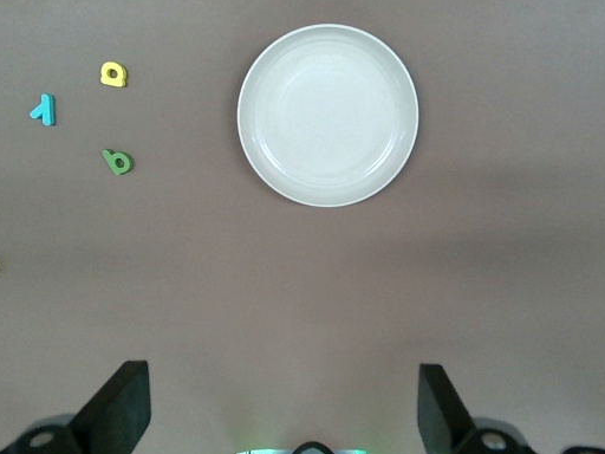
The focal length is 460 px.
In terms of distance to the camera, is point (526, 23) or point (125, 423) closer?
point (125, 423)

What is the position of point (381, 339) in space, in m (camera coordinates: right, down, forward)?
(0.105, 0.150, 0.614)

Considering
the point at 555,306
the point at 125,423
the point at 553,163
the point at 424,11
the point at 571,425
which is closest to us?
the point at 125,423

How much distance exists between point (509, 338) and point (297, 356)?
287 millimetres

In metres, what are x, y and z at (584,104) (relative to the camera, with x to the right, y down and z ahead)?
(0.324, -0.140, 0.505)

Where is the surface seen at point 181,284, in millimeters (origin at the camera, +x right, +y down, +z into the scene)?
(-154, 73, 593)

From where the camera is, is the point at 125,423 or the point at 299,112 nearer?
the point at 125,423

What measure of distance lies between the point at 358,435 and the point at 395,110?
0.463 metres

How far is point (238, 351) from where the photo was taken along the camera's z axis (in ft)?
2.052

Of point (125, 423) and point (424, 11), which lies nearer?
point (125, 423)

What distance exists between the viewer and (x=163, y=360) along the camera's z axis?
63.2cm

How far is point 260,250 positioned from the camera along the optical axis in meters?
0.574

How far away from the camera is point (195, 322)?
61.1cm

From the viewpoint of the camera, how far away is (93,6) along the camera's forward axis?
19.06 inches

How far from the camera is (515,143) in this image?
0.522 metres

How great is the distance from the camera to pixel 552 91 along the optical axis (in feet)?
1.642

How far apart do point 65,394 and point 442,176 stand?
1.930 feet

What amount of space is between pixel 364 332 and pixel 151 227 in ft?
0.999

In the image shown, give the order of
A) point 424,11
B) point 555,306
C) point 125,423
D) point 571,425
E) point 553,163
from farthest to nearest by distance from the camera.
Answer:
point 571,425 → point 555,306 → point 553,163 → point 424,11 → point 125,423

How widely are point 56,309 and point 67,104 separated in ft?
0.877

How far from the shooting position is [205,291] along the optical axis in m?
0.596

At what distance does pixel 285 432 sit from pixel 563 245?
45.7 centimetres

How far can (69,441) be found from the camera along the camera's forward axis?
11.2 centimetres
